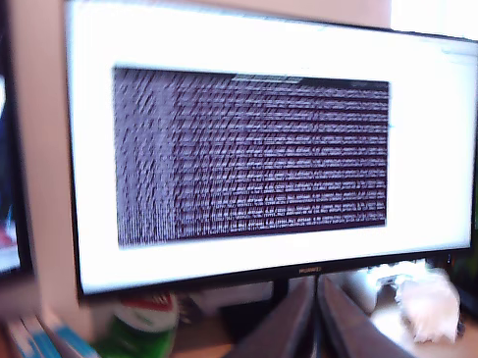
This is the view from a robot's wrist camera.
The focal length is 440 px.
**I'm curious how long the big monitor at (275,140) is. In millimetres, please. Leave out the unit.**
539

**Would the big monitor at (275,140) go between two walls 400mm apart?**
yes

